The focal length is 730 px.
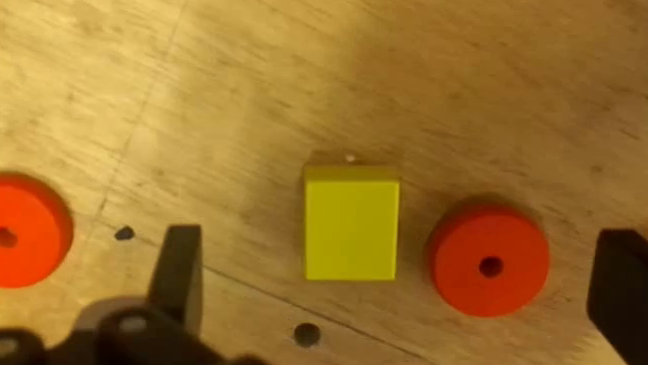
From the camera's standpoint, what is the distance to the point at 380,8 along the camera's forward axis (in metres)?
0.21

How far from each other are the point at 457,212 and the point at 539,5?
0.07 meters

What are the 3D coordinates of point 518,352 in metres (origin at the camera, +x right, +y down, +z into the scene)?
(0.065, 0.057, 0.253)

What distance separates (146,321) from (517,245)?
14.3 centimetres

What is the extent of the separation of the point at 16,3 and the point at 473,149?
14.3 cm

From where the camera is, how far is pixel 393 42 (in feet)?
0.70

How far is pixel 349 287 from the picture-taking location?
0.24m

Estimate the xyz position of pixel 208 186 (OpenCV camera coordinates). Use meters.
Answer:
(-0.036, 0.001, 0.228)

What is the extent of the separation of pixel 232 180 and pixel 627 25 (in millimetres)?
124

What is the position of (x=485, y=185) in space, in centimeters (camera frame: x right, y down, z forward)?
(4.9, 0.1, 23.2)

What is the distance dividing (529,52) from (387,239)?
6.9 cm

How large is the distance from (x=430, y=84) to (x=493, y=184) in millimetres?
38

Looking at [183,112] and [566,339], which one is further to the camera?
[566,339]

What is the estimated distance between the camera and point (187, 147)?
0.22 metres

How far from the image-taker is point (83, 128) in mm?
219

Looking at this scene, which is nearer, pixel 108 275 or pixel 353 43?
pixel 353 43

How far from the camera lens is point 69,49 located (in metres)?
0.21

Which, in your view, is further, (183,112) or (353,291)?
(353,291)

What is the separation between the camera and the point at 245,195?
23.0 cm

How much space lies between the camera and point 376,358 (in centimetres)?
25.2

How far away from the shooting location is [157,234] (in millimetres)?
233
